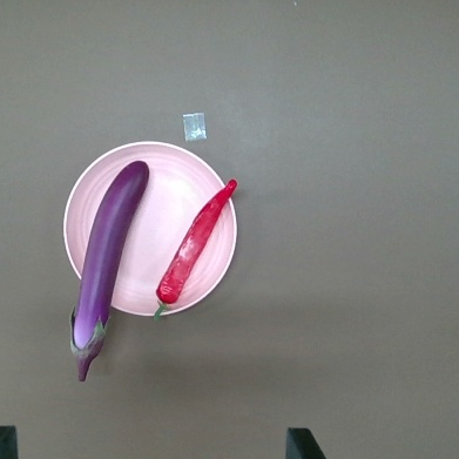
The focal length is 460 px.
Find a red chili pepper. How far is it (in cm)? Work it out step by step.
Position in the image: (195, 240)
Endpoints: (155, 316), (221, 189)
Apparent size = √((221 - 155)² + (316 - 189)²) = 143 px
Real size ≈ 16.0 cm
Depth = focal length × real size / apparent size = 460 × 16.0 / 143 = 51.5 cm
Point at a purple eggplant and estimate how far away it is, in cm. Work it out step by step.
Position in the image: (116, 210)
Endpoints: (77, 359), (131, 162)
Apparent size = √((131 - 77)² + (359 - 162)²) = 204 px
Real size ≈ 22.1 cm
Depth = focal length × real size / apparent size = 460 × 22.1 / 204 = 49.8 cm
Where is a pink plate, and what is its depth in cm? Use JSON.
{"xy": [182, 184], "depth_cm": 51.8}
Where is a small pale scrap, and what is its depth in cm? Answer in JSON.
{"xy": [195, 130], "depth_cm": 51.7}
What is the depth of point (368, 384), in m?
0.542
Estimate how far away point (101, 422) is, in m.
0.571
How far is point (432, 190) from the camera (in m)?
0.509
